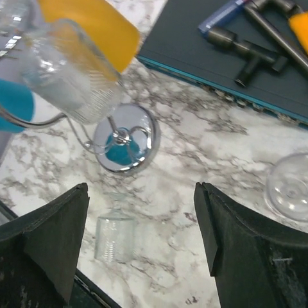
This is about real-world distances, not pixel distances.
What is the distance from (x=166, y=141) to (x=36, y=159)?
34.4 centimetres

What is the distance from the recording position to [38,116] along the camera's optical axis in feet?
2.106

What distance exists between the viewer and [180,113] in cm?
47.6

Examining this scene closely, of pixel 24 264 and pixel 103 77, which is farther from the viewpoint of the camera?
pixel 103 77

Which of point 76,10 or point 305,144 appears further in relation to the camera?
point 305,144

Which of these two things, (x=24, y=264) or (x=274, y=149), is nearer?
(x=24, y=264)

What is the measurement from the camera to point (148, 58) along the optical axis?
0.477 metres

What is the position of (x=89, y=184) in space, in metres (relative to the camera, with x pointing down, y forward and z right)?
(0.066, 0.534, -0.136)

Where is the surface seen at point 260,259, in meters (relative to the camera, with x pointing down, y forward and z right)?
(0.027, 0.064, 0.027)

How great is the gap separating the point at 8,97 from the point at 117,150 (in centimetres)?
21.0

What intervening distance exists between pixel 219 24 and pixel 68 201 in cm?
40.6

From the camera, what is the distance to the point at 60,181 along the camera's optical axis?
57.1cm

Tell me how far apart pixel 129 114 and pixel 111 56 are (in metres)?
0.208

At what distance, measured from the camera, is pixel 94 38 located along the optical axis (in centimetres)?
27.8

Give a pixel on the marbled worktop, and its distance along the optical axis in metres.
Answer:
(202, 166), 0.441 metres

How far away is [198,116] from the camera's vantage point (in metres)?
0.460

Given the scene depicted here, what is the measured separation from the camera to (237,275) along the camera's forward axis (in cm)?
8.3

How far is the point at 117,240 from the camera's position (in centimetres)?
45.1
